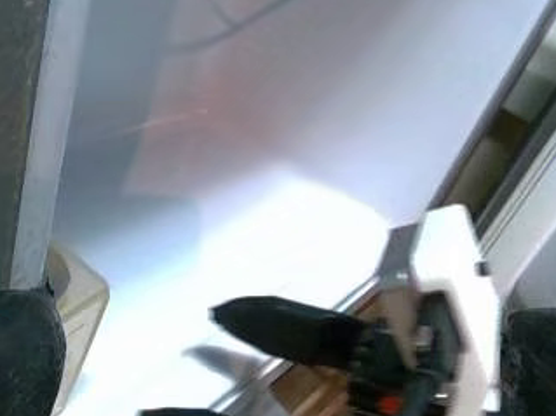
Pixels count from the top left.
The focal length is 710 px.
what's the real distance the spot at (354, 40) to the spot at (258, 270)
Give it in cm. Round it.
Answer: 17 cm or so.
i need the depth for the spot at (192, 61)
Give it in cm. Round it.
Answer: The camera is 54 cm from the spot at (192, 61).
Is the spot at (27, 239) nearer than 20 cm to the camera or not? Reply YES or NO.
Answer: YES
